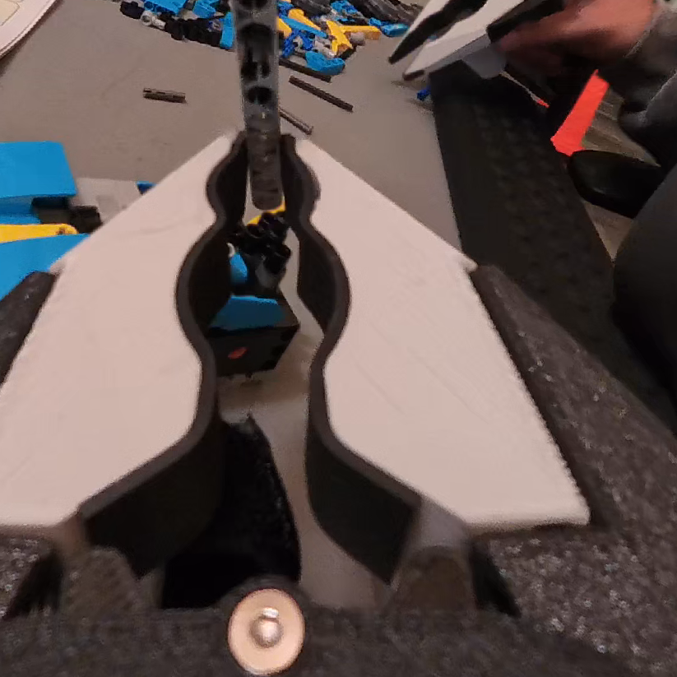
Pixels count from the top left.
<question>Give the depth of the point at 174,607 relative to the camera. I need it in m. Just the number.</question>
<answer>0.184</answer>
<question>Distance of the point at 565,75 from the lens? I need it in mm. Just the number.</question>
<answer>502</answer>
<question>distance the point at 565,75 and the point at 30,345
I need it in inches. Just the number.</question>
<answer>20.3</answer>
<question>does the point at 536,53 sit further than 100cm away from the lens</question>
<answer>No</answer>
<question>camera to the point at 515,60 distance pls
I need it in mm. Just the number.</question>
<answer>493</answer>
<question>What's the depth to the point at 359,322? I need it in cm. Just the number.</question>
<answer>8.8</answer>
